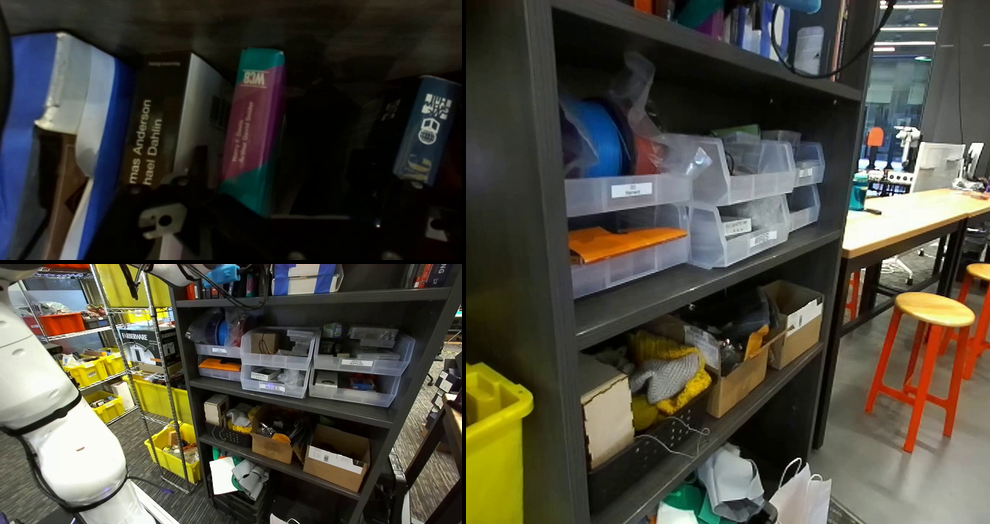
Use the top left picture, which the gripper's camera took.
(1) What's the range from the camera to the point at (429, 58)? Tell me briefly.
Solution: From the viewpoint of this photo, the point at (429, 58) is 5.1 in away.
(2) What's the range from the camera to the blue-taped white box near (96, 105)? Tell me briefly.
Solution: From the viewpoint of this photo, the blue-taped white box near (96, 105) is 5.8 in away.
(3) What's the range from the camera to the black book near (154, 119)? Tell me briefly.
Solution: From the viewpoint of this photo, the black book near (154, 119) is 5.9 in away.
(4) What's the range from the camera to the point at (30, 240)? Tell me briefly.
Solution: From the viewpoint of this photo, the point at (30, 240) is 4.9 in away.
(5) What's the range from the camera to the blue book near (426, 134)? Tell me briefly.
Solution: From the viewpoint of this photo, the blue book near (426, 134) is 5.5 in away.
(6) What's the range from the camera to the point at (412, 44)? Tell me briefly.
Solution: From the viewpoint of this photo, the point at (412, 44) is 4.7 in away.
